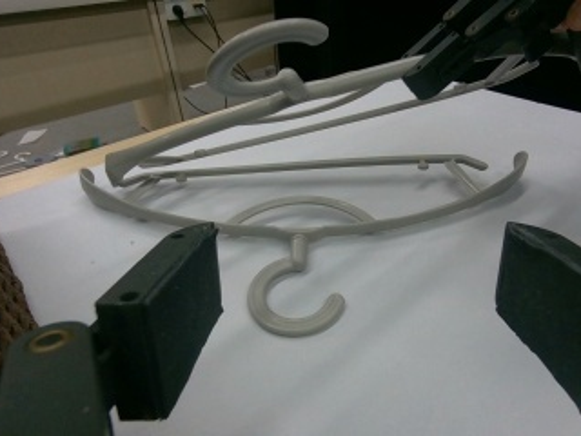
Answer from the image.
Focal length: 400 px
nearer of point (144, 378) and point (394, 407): point (144, 378)
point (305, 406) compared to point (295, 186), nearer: point (305, 406)
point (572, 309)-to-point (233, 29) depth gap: 1.567 metres
